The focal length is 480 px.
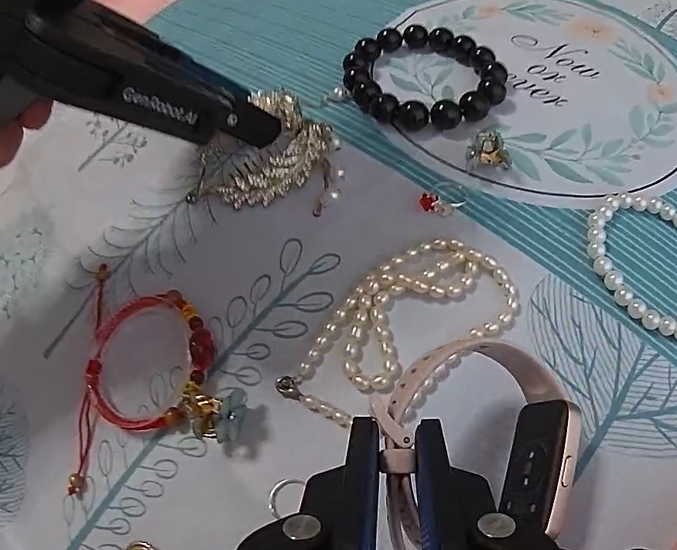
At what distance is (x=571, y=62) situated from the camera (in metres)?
0.234

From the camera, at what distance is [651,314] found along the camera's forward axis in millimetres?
150

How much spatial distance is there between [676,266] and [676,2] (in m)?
0.272

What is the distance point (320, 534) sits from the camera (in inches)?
2.74

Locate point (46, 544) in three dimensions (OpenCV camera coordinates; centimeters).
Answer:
(-13.8, 11.6, 15.9)

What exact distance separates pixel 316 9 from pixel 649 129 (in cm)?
23.7

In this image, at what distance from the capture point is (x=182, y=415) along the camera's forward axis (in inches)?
6.78

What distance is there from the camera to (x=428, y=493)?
0.084 m

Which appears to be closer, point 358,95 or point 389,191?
point 389,191

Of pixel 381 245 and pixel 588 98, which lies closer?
pixel 381 245

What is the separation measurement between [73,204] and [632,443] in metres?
0.311

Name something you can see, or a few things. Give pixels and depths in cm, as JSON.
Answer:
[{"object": "watch", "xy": [543, 452], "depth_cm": 10.2}]

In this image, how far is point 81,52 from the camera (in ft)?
0.368

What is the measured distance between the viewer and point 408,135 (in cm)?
22.3

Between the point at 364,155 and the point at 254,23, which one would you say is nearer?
the point at 364,155

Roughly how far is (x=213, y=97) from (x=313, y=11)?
0.656ft

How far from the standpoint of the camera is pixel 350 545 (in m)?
0.068

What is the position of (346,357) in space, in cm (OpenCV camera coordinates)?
(0.3, 3.0, 17.2)
